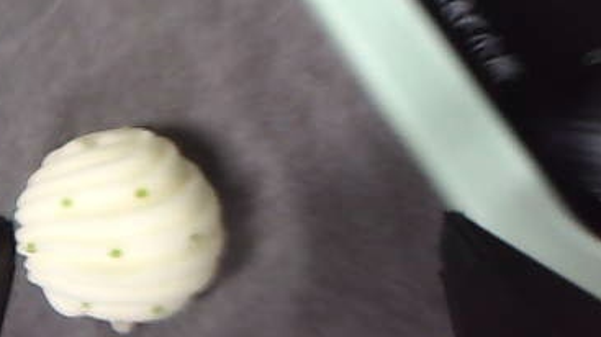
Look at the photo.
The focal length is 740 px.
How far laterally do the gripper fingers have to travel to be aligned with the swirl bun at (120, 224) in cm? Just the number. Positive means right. -2.8
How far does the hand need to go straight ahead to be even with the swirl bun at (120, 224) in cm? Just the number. 5.8
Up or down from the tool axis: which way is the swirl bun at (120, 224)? down
